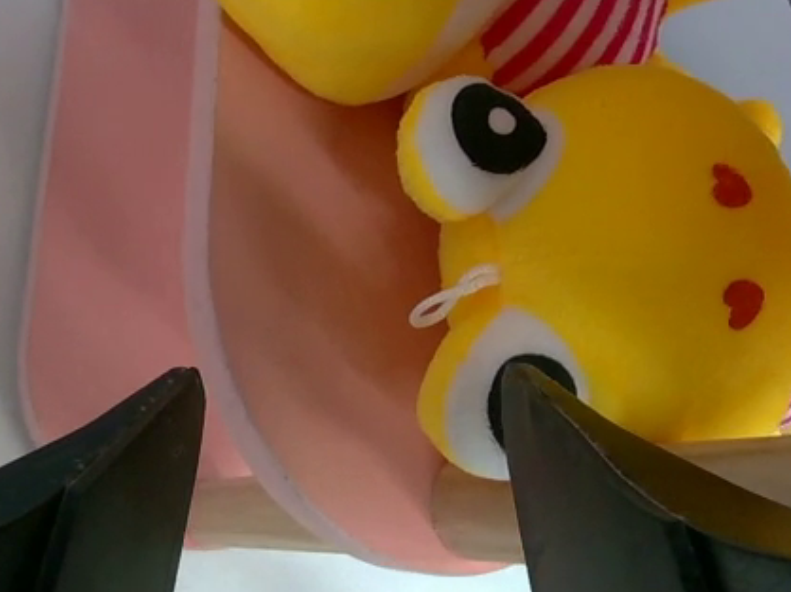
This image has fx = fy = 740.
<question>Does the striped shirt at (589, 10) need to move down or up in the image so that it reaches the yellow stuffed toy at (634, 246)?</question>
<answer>down</answer>
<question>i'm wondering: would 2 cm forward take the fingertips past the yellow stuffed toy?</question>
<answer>no</answer>
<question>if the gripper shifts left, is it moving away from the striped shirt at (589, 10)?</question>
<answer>yes</answer>
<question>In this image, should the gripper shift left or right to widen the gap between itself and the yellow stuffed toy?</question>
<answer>left</answer>
